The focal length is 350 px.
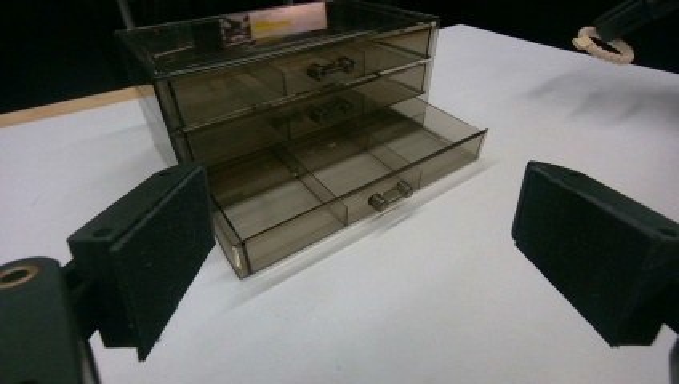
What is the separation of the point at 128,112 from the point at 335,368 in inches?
16.13

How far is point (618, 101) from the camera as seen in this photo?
42.6 centimetres

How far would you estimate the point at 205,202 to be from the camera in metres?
0.084

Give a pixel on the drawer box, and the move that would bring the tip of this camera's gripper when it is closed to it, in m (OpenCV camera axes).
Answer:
(290, 88), offset (-0.040, -0.070, 0.142)

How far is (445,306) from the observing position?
0.646ft

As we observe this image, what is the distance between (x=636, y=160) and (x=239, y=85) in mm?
353

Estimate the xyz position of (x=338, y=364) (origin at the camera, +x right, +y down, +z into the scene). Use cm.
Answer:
(-0.1, 8.5, 17.1)

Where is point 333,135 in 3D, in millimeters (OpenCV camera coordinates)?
(-6, -56, 341)

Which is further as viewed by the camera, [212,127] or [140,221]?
[212,127]

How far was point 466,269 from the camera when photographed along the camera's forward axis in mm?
218

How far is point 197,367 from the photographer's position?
0.558ft

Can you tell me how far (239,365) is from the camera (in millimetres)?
171

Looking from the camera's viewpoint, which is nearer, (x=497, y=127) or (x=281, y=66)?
(x=281, y=66)

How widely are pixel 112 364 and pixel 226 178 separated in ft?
0.520

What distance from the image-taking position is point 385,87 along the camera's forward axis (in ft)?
0.990

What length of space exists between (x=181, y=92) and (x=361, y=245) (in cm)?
14.9

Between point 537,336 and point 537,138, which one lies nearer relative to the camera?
point 537,336

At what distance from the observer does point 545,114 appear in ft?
1.303
